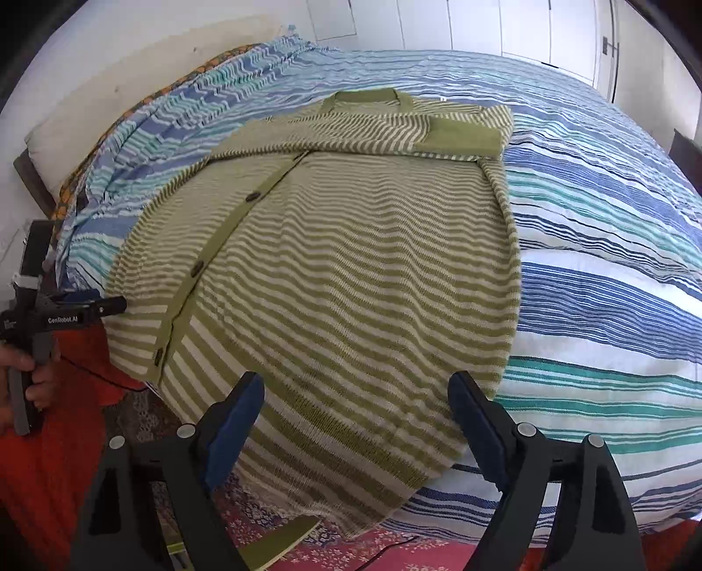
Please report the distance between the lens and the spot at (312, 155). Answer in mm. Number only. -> 271
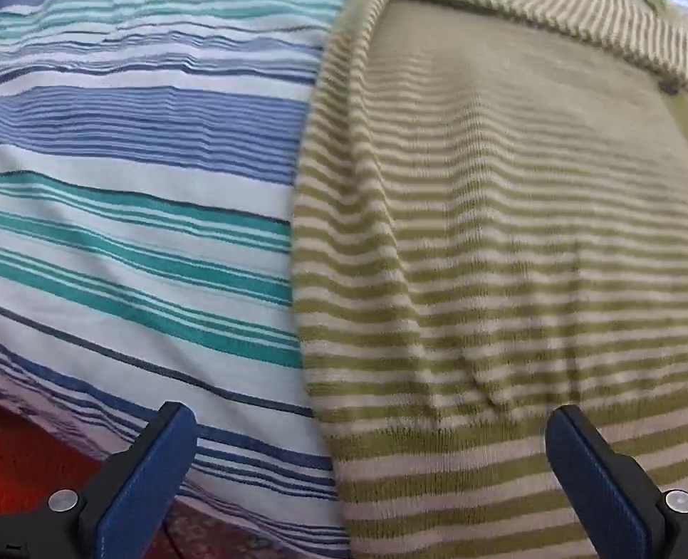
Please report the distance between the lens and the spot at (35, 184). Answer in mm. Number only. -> 157
